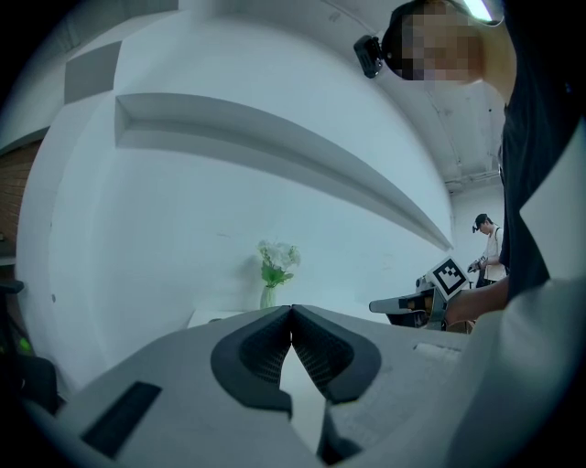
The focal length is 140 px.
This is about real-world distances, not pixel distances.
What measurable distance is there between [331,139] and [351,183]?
342 mm

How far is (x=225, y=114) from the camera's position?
1.348ft

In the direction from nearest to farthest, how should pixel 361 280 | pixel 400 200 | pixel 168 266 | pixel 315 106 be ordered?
pixel 168 266 < pixel 315 106 < pixel 361 280 < pixel 400 200

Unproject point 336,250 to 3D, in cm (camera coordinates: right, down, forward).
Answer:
(22.6, 9.2, 70.4)

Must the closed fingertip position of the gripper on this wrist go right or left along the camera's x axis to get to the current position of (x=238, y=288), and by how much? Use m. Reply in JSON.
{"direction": "left", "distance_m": 0.219}

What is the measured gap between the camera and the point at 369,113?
74.0 cm

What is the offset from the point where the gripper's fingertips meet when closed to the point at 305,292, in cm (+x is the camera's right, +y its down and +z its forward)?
(4.7, 21.9, 50.1)

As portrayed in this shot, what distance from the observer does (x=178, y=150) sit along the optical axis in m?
0.41

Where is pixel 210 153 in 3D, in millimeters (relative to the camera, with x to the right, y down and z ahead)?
(-343, -333, 472)

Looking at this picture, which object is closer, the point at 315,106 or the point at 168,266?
the point at 168,266

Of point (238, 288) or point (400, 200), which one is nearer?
point (238, 288)

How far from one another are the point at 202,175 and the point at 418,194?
5.286ft

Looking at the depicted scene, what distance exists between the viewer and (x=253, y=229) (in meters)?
0.53

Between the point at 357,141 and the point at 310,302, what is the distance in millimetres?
857

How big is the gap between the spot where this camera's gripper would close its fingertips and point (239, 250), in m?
0.45

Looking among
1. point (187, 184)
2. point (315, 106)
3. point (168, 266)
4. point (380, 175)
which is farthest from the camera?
point (380, 175)

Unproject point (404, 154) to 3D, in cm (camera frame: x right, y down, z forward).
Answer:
(98.9, -71.3, 93.6)

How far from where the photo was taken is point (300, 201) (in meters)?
0.63

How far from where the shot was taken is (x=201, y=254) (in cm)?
44.5

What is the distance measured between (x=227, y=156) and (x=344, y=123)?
604 millimetres

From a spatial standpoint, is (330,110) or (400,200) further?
(400,200)

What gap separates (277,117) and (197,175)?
38.0cm

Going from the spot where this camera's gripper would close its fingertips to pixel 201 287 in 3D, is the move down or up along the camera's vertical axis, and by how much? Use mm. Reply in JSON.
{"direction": "down", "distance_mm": 145}

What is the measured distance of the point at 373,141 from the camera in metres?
0.69

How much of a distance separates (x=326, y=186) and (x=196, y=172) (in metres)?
0.61

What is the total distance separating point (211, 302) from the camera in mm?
444

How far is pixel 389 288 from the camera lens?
94.0cm
